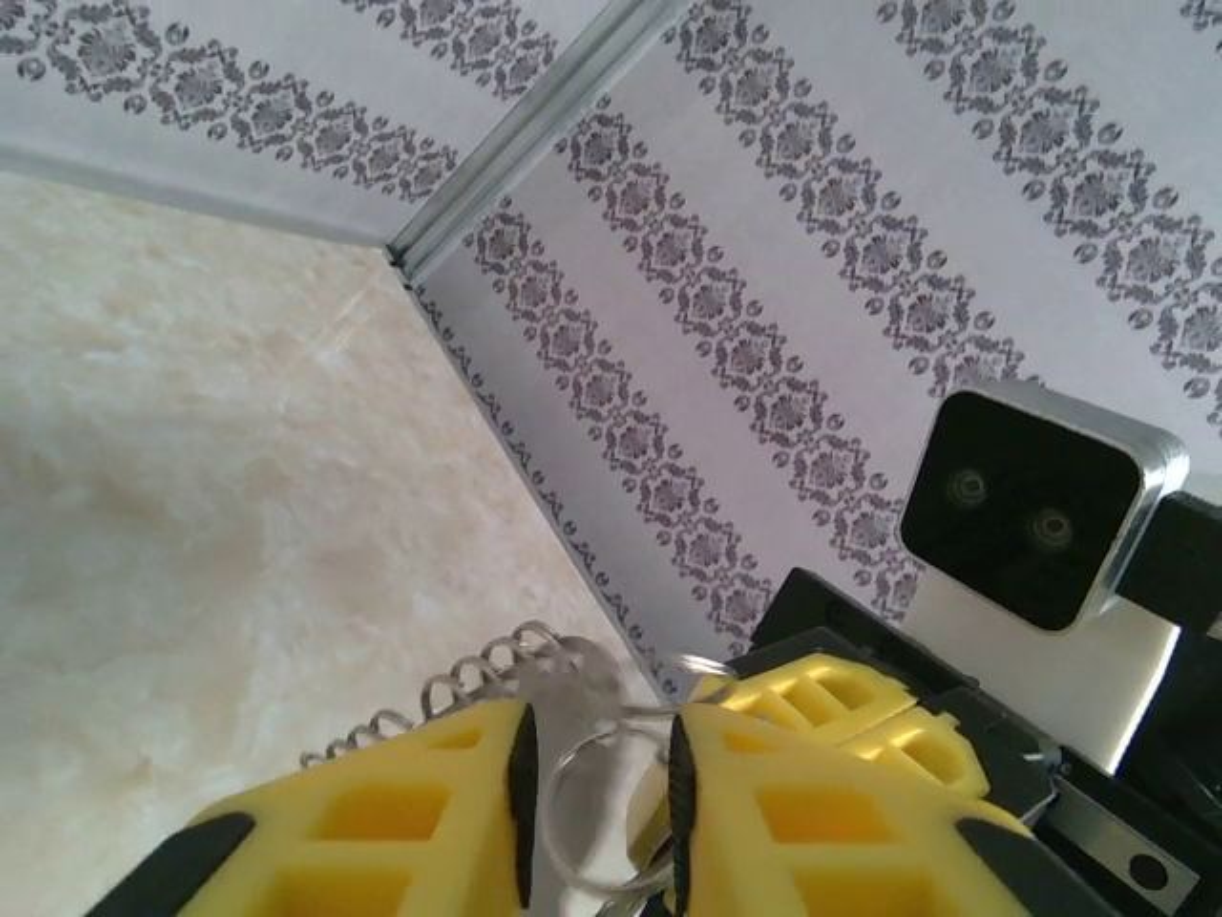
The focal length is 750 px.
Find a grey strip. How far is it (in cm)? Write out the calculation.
Location: (548, 109)
Edges: (513, 109), (549, 144)
Span in pixels = √((549 − 513)² + (144 − 109)²) = 50 px
True span ≈ 4.4 cm
Depth = focal length × true span ÷ span in pixels = 750 × 4.4 ÷ 50 = 66.0 cm
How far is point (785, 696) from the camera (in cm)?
14.6
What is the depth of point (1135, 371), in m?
0.532
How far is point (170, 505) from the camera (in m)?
0.381
